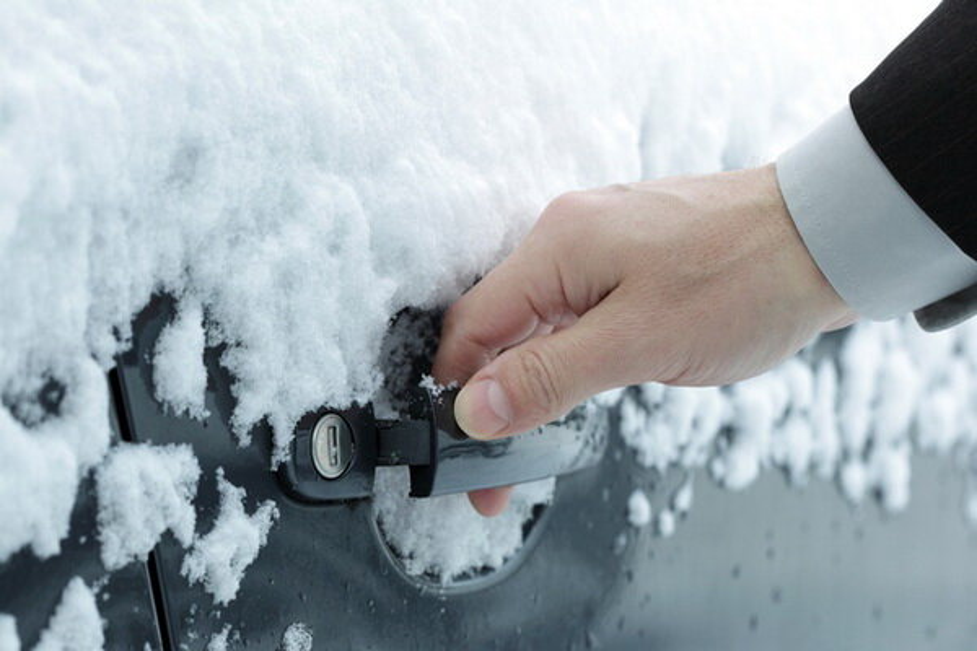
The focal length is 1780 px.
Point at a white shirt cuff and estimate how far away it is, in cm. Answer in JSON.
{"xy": [867, 225], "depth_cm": 68.9}
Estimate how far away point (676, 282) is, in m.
0.67
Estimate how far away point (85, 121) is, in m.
0.53
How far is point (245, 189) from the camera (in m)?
0.58
